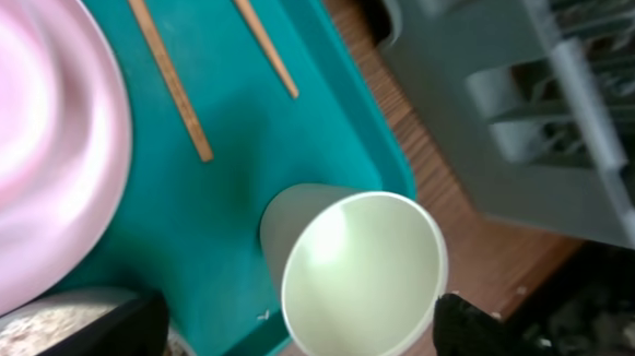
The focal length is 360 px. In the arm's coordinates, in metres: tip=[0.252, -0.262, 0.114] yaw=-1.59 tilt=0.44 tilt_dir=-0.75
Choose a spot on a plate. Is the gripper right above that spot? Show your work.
Plate: pixel (15, 253)
Going straight down, the gripper lands at: (239, 212)
Error right in the picture ≈ -0.106 m
Error up in the picture ≈ -0.011 m
Picture right, in the arm's axes = (cos(yaw), sin(yaw)) = (cos(-1.59), sin(-1.59)) = (-0.019, -1.000)
Picture up, in the arm's axes = (-sin(yaw), cos(yaw)) = (1.000, -0.019)
Move = error right * picture right + error up * picture up = -0.106 * (-0.019, -1.000) + (-0.011) * (1.000, -0.019) = (-0.009, 0.106) m
Goal = tip + move = (0.252, -0.262) + (-0.009, 0.106) = (0.243, -0.156) m
Distance to move = sqrt((-0.009)^2 + 0.106^2) = 0.106 m
Lined up (within 0.02 m)? 0.106 >= 0.02, so no
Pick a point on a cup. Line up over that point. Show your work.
Cup: pixel (351, 300)
Going straight down, the gripper lands at: (239, 212)
Error right in the picture ≈ 0.054 m
Error up in the picture ≈ -0.042 m
Picture right, in the arm's axes = (cos(yaw), sin(yaw)) = (cos(-1.59), sin(-1.59)) = (-0.019, -1.000)
Picture up, in the arm's axes = (-sin(yaw), cos(yaw)) = (1.000, -0.019)
Move = error right * picture right + error up * picture up = 0.054 * (-0.019, -1.000) + (-0.042) * (1.000, -0.019) = (-0.043, -0.053) m
Goal = tip + move = (0.252, -0.262) + (-0.043, -0.053) = (0.209, -0.315) m
Distance to move = sqrt((-0.043)^2 + (-0.053)^2) = 0.068 m
Lined up to begin with (within 0.02 m)? 0.068 >= 0.02, so no
